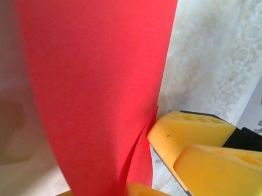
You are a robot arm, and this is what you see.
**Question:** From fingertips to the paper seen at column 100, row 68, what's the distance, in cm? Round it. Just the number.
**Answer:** 5

